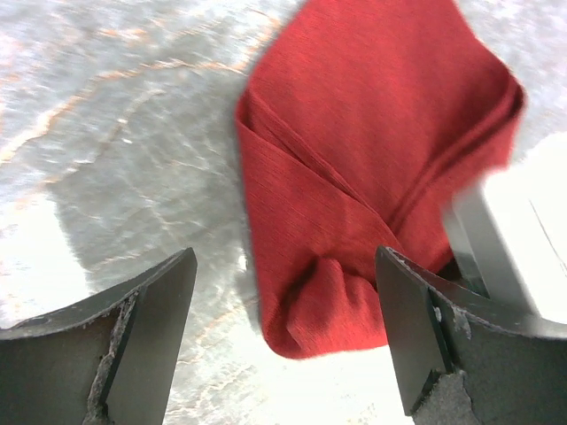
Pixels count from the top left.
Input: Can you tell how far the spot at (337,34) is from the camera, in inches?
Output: Its depth is about 8.5 inches.
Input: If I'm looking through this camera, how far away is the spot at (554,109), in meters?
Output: Approximately 0.333 meters.
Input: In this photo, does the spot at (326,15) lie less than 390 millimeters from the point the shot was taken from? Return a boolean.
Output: True
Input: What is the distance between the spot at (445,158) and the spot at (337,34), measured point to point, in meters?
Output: I get 0.122 meters.
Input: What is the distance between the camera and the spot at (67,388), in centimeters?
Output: I'd estimate 6.4 centimeters.
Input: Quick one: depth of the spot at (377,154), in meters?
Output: Its depth is about 0.238 meters.
